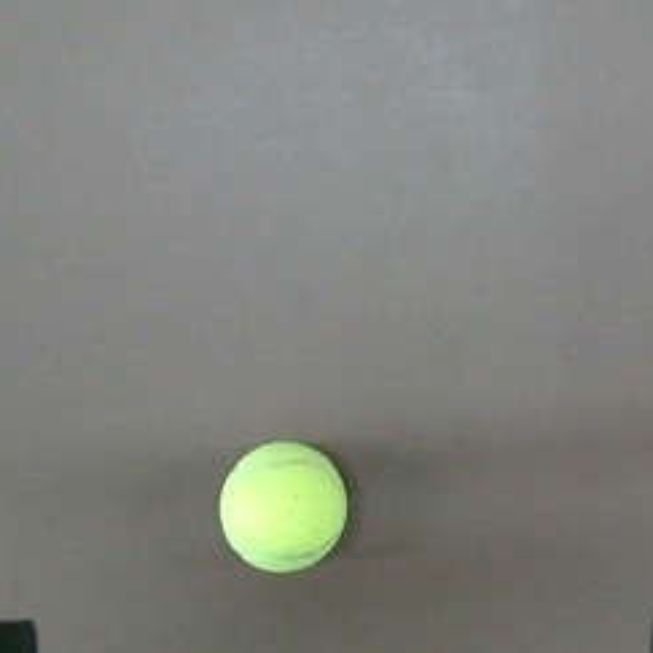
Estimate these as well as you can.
Jaw opening for the ball?
A. 6cm
B. 2cm
C. 1cm
D. 4cm
A
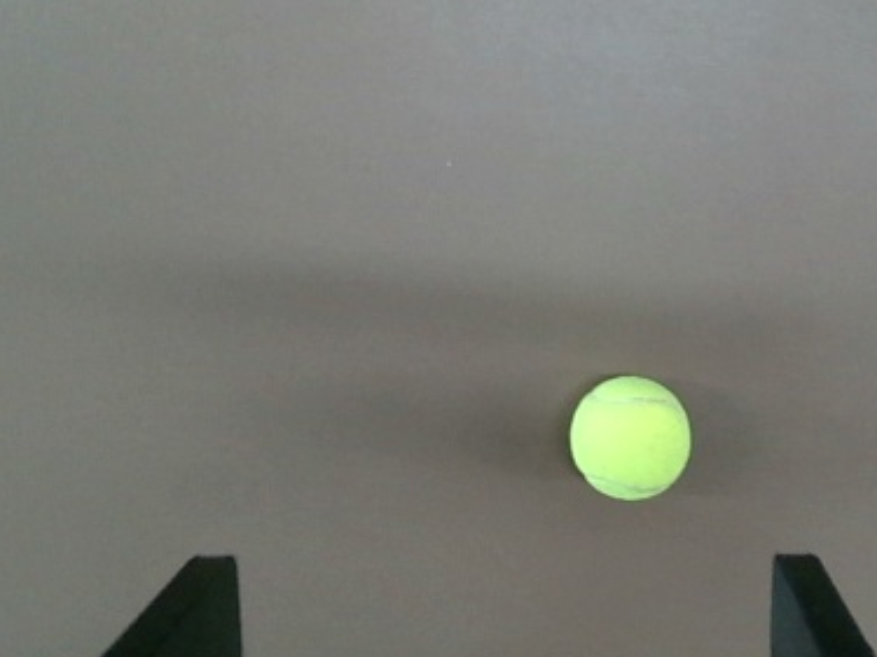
Jaw opening for the tennis ball?
A. 12cm
B. 22cm
C. 7cm
D. 4cm
C
